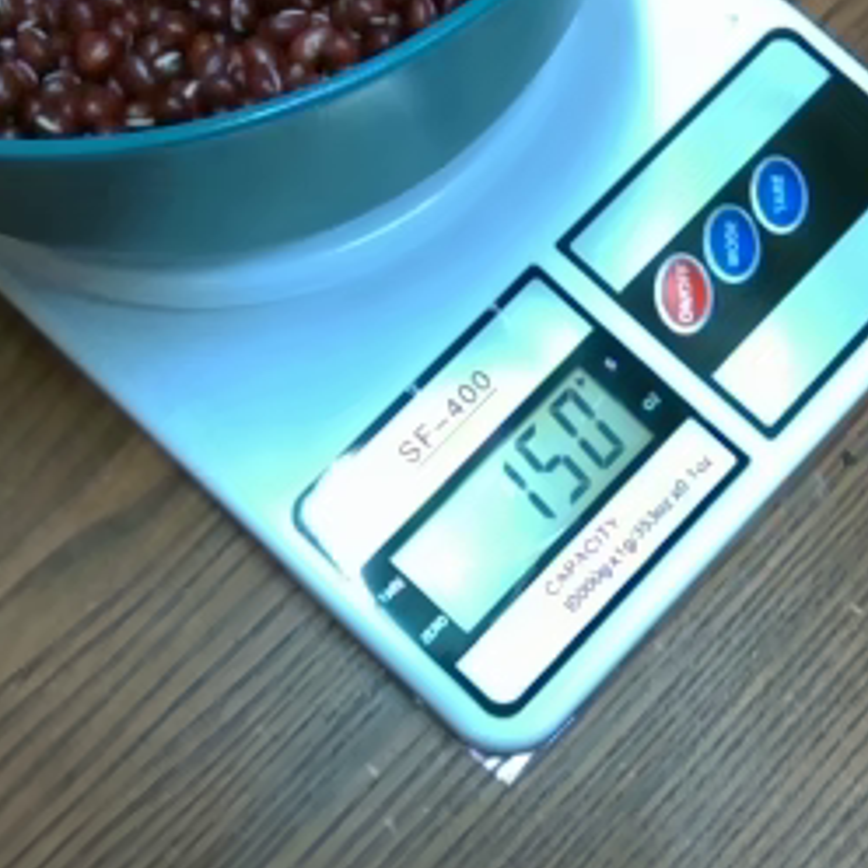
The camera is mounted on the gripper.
> Please report the distance between the lens and the display seen at [565, 453].
A: 10.7 cm
B: 21.3 cm
C: 15.1 cm
D: 30.0 cm
B
> Give me a length estimate for the display seen at [565, 453].
A: 5.1 cm
B: 7.1 cm
A
> What width must the gripper clear to close on the display seen at [565, 453]?
2.1 cm
> Roughly how far is the round blue bowl seen at [222, 183] from the scale seen at [495, 393] in the actual scene?
A: 13.2 cm
B: 7.5 cm
B
